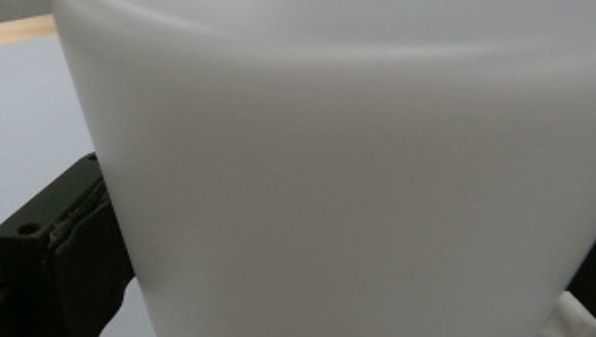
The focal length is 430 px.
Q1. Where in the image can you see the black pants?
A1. I can't see the black pants here.

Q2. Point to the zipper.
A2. I don't see any zipper in this image.

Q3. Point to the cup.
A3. (365, 164)

